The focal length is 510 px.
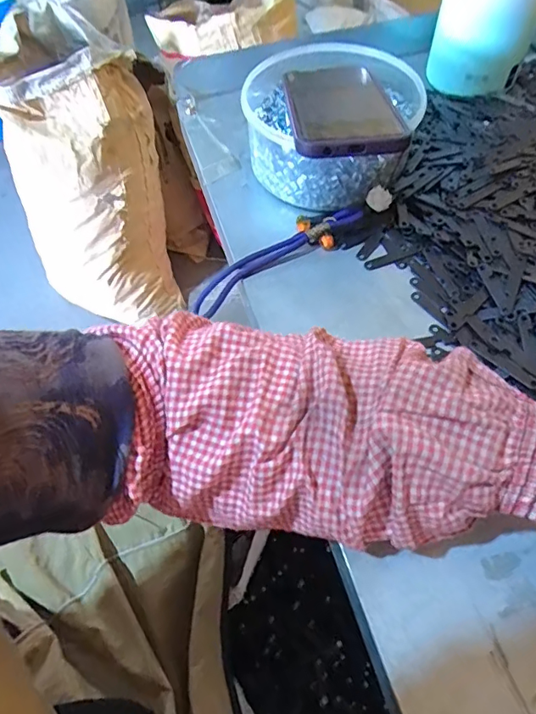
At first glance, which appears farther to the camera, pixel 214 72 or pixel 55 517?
pixel 214 72

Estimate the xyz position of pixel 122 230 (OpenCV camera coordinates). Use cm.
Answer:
(-34.6, -30.1, 120.2)

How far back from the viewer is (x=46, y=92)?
1030 mm

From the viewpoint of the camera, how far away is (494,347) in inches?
13.55

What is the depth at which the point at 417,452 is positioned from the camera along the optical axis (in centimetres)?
23.0

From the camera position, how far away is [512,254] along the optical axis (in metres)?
0.383

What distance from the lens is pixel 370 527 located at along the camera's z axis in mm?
262

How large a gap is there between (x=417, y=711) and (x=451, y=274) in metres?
0.283

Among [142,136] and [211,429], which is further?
[142,136]

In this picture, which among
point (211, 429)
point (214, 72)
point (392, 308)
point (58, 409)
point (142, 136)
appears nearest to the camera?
point (58, 409)

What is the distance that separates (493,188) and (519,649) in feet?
1.109

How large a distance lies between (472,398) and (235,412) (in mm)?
117

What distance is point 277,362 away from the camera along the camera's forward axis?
0.897 feet

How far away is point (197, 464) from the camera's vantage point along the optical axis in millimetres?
265

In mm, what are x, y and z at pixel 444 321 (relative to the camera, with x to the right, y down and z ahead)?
(129, -26, 368)

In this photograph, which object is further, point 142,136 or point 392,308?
point 142,136

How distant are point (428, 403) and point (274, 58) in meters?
0.358

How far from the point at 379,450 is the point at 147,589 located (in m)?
0.308

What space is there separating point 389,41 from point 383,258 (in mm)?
334

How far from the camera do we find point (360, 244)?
415 mm

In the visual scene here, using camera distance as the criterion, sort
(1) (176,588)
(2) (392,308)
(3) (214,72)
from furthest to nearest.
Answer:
(3) (214,72)
(1) (176,588)
(2) (392,308)

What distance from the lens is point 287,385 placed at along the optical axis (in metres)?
0.267

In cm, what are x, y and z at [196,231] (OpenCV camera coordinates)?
(-22.4, -39.1, 158.2)
